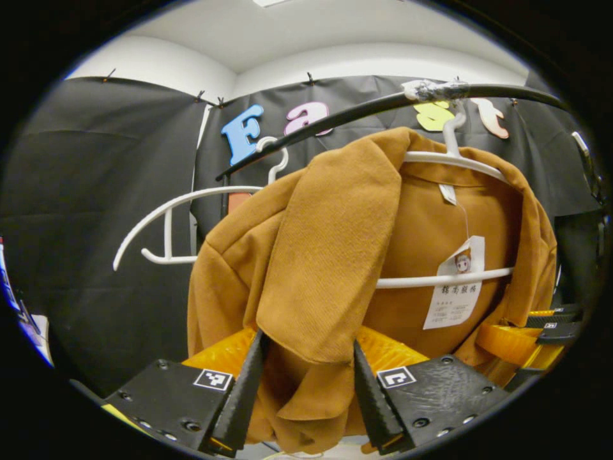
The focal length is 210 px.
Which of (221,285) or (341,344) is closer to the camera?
(341,344)

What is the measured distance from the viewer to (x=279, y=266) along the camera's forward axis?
9.8cm

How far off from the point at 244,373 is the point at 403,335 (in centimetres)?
11.0

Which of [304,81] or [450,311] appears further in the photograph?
[304,81]

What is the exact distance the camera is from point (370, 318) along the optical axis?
0.393ft

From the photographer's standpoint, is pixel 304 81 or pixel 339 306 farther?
pixel 304 81

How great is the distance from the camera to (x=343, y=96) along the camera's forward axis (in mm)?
683

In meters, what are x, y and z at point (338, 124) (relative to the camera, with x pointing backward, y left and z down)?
(-0.181, -0.032, -0.121)

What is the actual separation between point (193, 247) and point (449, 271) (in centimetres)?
95.0

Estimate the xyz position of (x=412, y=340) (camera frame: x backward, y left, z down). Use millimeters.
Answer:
(-115, -77, 90)

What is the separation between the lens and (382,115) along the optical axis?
628 millimetres

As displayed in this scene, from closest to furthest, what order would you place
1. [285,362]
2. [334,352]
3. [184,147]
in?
[334,352]
[285,362]
[184,147]

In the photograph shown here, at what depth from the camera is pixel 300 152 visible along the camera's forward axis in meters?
0.73

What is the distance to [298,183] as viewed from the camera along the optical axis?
10.2 cm

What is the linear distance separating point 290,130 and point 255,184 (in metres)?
0.29

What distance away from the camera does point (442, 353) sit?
10.9 centimetres

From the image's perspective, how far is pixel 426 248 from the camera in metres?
0.11

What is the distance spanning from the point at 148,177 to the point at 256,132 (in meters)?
0.51

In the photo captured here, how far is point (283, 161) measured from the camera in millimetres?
275

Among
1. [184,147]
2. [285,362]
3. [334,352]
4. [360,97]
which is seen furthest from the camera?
[184,147]

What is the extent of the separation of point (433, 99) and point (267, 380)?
0.856 feet

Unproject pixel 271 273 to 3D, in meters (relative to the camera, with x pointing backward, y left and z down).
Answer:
(-0.099, 0.017, 0.024)
